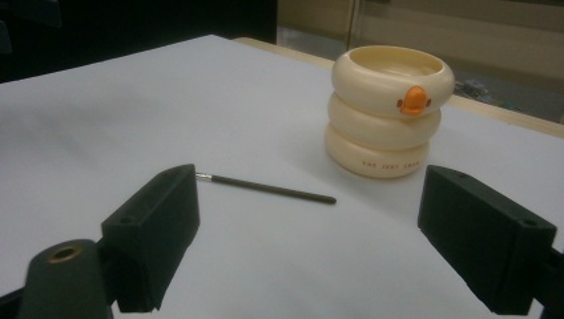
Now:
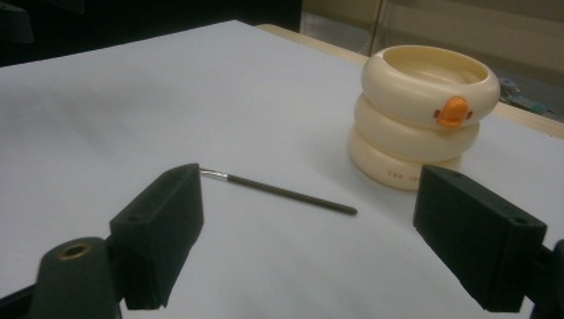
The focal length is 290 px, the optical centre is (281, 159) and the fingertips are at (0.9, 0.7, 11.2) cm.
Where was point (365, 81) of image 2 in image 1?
[334, 80]
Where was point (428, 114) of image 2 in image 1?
[393, 104]
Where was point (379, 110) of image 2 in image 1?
[350, 106]
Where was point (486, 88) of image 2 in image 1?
[441, 78]
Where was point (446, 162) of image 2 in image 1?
[415, 149]
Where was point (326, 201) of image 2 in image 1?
[306, 193]
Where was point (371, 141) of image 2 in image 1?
[345, 135]
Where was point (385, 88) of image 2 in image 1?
[352, 83]
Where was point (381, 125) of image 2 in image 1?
[352, 119]
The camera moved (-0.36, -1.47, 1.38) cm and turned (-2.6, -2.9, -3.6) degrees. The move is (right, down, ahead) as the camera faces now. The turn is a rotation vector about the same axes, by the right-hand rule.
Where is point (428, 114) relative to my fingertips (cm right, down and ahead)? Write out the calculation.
Same point in image 1: (393, 104)
Lens distortion: small
Corrected for the turn = (393, 104) rotated by (2.6, 2.9, 3.6) degrees = (415, 97)
Shift in y = 97 - 114 = -17 px
Pixels from centre = 97 - 159 = -62 px
Depth = (focal length * move down - pixels from centre * move ahead) / shift = (290 * (-1.47) - (-62) * 1.38) / (-17) = (-426.3 - (-85.56)) / (-17) = -340.74 / (-17) = 20.0 cm
Right of the camera = (x - centre x) * depth / focal length = (428 - 281) * 20.0 / 290 = 10.1 cm
Down from the camera = (y - centre y) * depth / focal length = (114 - 159) * 20.0 / 290 = -3.1 cm
Offset = (right, down, depth) - fingertips = (10.1, -3.1, 20.0) - (0.9, 0.7, 11.2) = (9.2, -3.8, 8.8) cm
Is that point where the fingertips would close? no
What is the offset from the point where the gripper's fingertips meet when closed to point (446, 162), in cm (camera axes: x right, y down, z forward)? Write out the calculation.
Same point in image 1: (415, 149)
Lens distortion: small
Corrected for the turn = (415, 149) rotated by (2.6, 2.9, 3.6) degrees = (434, 145)
Shift in y = 145 - 162 = -17 px
Pixels from centre = 145 - 159 = -14 px
Depth = (focal length * move down - pixels from centre * move ahead) / shift = (290 * (-1.47) - (-14) * 1.38) / (-17) = (-426.3 - (-19.32)) / (-17) = -406.98 / (-17) = 23.9 cm
Right of the camera = (x - centre x) * depth / focal length = (446 - 281) * 23.9 / 290 = 13.6 cm
Down from the camera = (y - centre y) * depth / focal length = (162 - 159) * 23.9 / 290 = 0.2 cm
Offset = (right, down, depth) - fingertips = (13.6, 0.2, 23.9) - (0.9, 0.7, 11.2) = (12.7, -0.5, 12.7) cm
Is that point where the fingertips would close? no
